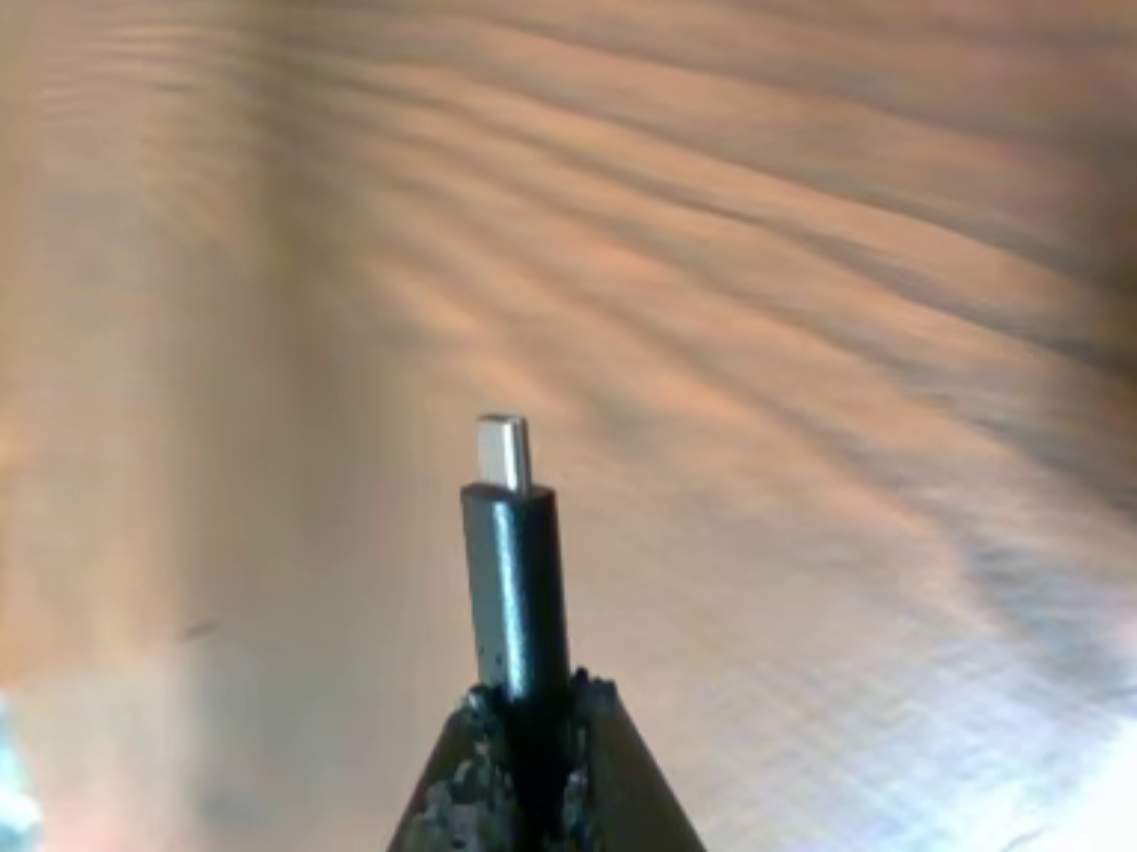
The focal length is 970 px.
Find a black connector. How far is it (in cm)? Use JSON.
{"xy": [512, 592], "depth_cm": 8.9}
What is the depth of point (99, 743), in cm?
50.7
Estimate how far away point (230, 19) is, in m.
0.346
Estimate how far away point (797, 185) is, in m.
0.150
